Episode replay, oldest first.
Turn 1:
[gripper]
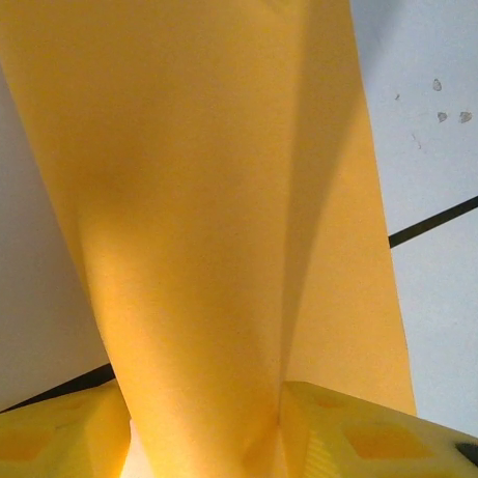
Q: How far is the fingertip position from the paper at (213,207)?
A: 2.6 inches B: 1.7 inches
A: B
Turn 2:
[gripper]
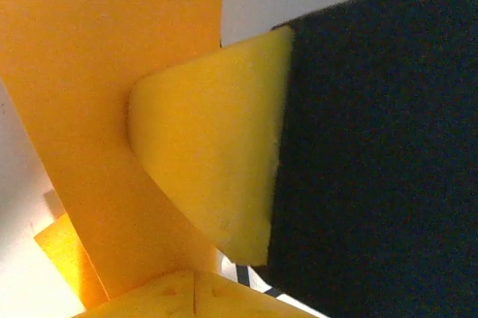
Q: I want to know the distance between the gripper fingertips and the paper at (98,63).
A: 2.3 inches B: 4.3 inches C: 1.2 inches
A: A
